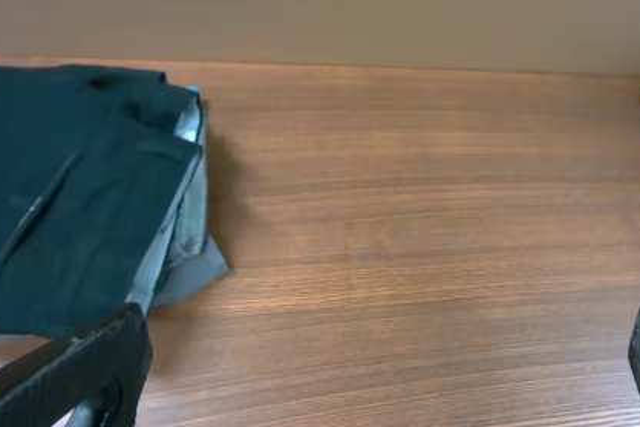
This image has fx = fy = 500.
* **gap fingertips the dark cloth at (48, 161) (mm):** 431
